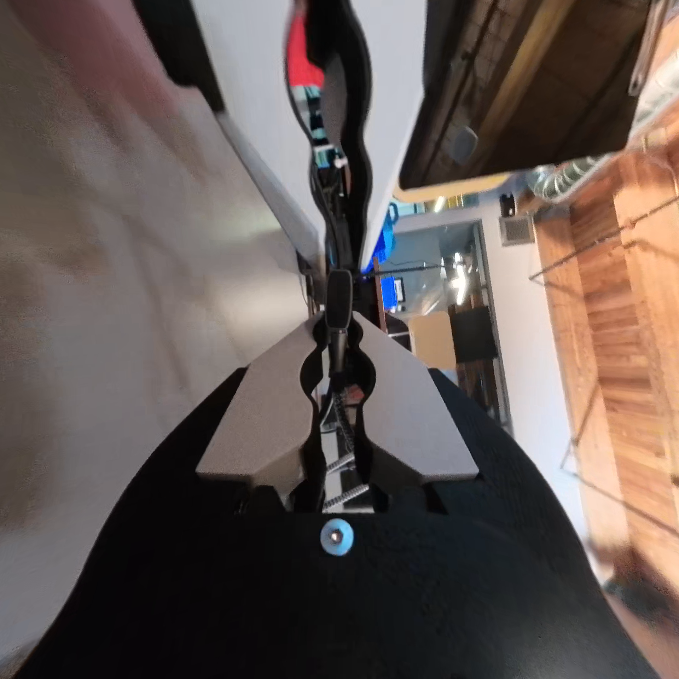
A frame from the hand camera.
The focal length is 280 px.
Q: how far apart the surface at column 437, row 156 and the surface at column 312, row 656
A: 543 mm
Q: Estimate the camera's range to the surface at column 636, row 230.
A: 2400 mm
Q: Tell me the distance between the camera and the surface at column 548, row 415.
A: 3546 mm
Q: Say the depth of the surface at column 579, row 221.
A: 3462 mm
